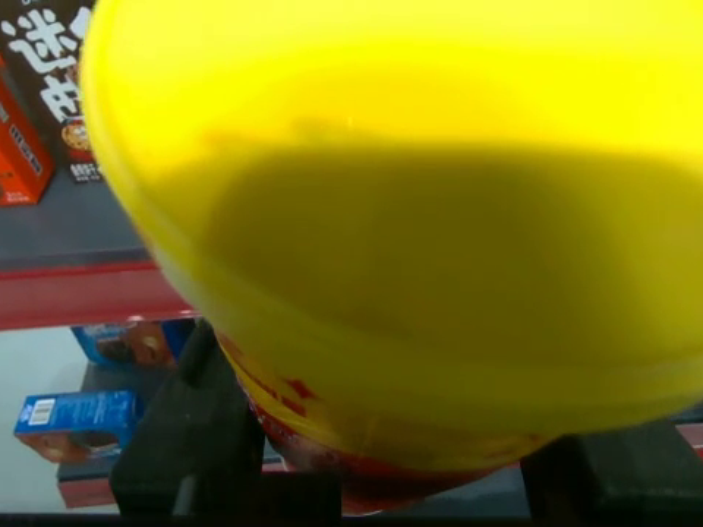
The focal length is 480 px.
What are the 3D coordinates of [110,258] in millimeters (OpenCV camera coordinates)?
(-145, -3, 290)

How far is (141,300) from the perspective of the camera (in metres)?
0.294

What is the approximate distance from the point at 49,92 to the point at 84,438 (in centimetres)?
44.7

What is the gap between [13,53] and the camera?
0.264 metres

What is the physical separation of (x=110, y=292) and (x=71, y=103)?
0.114 meters

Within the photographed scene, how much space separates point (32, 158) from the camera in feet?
1.032

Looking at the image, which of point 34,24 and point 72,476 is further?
point 72,476

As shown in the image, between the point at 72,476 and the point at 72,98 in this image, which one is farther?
the point at 72,476

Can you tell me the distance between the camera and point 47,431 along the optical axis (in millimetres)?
553

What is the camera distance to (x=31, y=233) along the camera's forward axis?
0.991 ft

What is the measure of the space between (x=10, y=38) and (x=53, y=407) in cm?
45.5

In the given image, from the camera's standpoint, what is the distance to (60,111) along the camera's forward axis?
29.1cm

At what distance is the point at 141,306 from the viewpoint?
0.296 meters

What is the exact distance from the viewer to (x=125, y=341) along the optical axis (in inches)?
24.59

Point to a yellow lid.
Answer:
(462,220)

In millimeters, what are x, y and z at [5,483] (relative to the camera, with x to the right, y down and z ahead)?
(-599, 381, 826)
